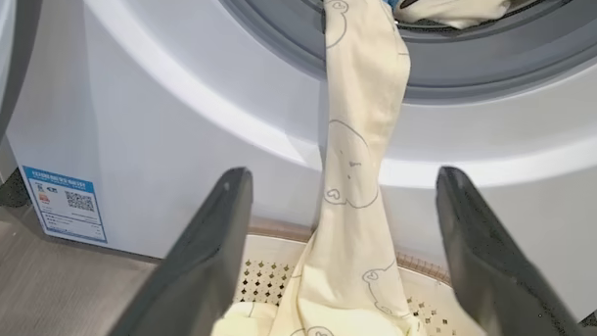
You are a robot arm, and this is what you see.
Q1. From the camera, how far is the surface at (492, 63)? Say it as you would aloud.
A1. thirty-two centimetres

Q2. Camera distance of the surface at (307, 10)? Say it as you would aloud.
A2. thirty-four centimetres

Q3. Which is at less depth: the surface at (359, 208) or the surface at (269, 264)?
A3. the surface at (359, 208)

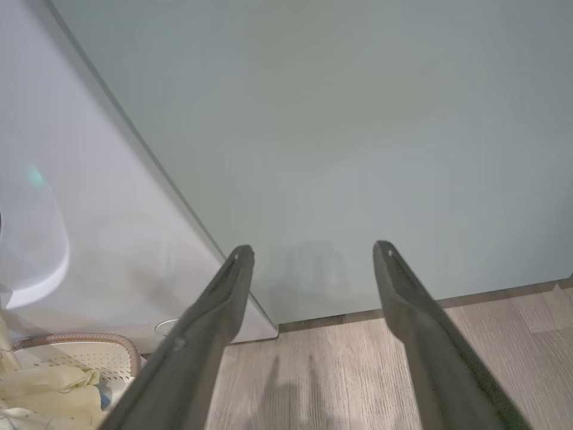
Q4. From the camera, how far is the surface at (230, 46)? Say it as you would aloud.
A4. sixteen centimetres

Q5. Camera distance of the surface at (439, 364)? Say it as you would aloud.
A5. six centimetres

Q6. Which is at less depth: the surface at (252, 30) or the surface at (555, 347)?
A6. the surface at (252, 30)

